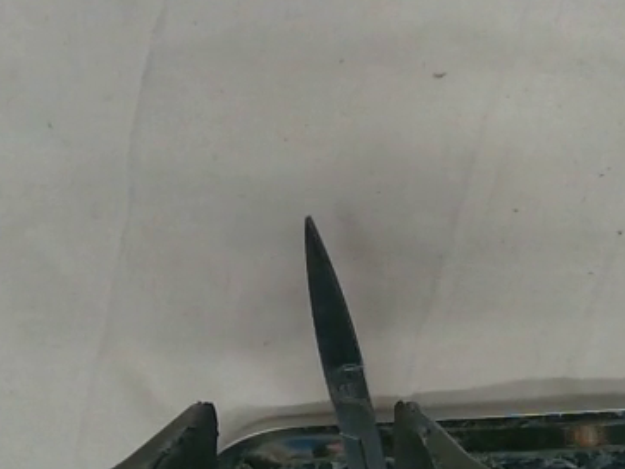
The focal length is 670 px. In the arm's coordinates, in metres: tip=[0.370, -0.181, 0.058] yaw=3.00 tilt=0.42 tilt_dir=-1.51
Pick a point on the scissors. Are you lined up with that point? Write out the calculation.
Scissors: at (341, 359)
Spot straight below the gripper: (324, 335)
Offset right in the picture: about 0.005 m
Offset up in the picture: about -0.007 m
Picture right, in the arm's axes = (cos(yaw), sin(yaw)) = (cos(3.00), sin(3.00)) = (-0.990, 0.141)
Picture up, in the arm's axes = (-sin(yaw), cos(yaw)) = (-0.141, -0.990)
Move = offset right * picture right + offset up * picture up = 0.005 * (-0.990, 0.141) + (-0.007) * (-0.141, -0.990) = (-0.004, 0.008) m
New position = tip + move = (0.370, -0.181) + (-0.004, 0.008) = (0.366, -0.173) m
Distance to move = sqrt((-0.004)^2 + 0.008^2) = 0.009 m
Lined up (within 0.02 m)? 0.009 < 0.02, so yes
